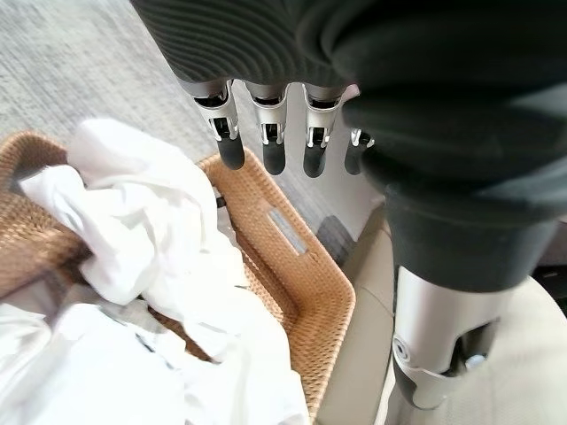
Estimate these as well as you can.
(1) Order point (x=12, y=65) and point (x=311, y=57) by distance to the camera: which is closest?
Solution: point (x=311, y=57)
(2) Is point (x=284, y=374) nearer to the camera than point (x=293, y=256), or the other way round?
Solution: point (x=284, y=374)
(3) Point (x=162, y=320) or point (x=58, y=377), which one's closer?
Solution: point (x=58, y=377)
